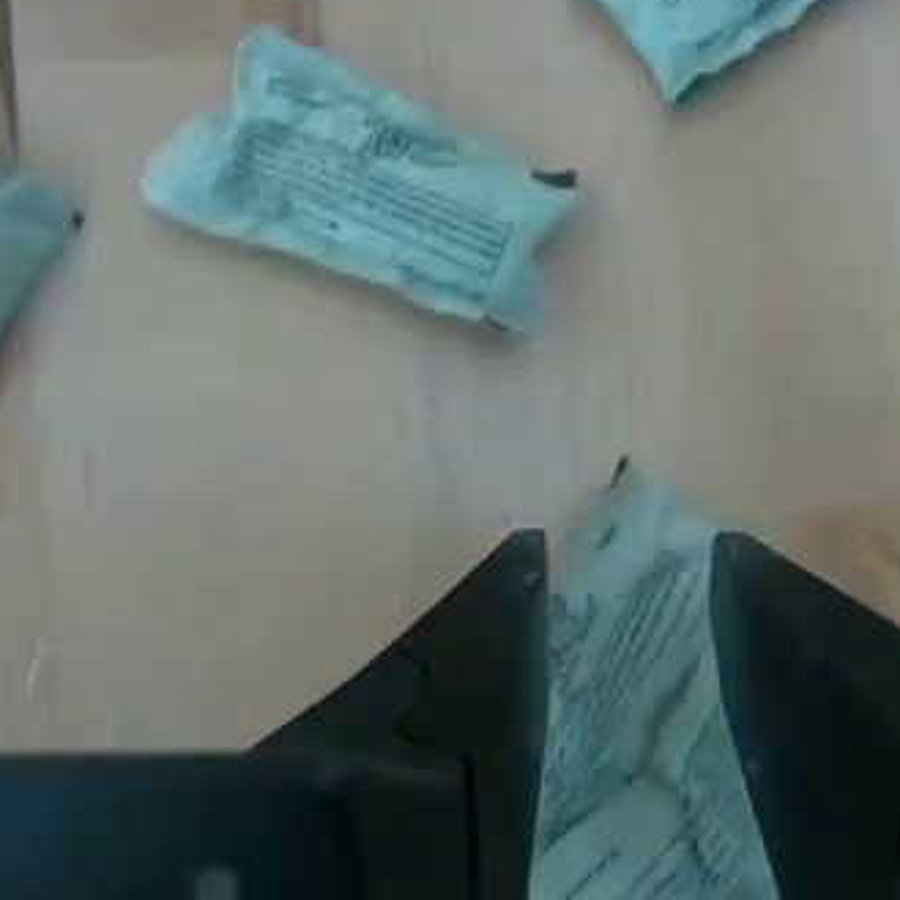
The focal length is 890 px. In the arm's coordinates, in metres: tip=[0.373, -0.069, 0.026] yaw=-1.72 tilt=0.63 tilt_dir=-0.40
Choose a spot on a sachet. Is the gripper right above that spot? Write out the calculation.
Sachet: pixel (616, 696)
Spot straight below the gripper: (605, 580)
Error right in the picture ≈ 0.001 m
Error up in the picture ≈ -0.016 m
Picture right, in the arm's axes = (cos(yaw), sin(yaw)) = (cos(-1.72), sin(-1.72)) = (-0.149, -0.989)
Picture up, in the arm's axes = (-sin(yaw), cos(yaw)) = (0.989, -0.149)
Move = error right × picture right + error up × picture up = 0.001 × (-0.149, -0.989) + (-0.016) × (0.989, -0.149) = (-0.016, 0.001) m
Target = tip + move = (0.373, -0.069) + (-0.016, 0.001) = (0.357, -0.068) m
Length of the move = √((-0.016)² + 0.001²) = 0.016 m
Lined up (within 0.02 m)? 0.016 < 0.02, so yes
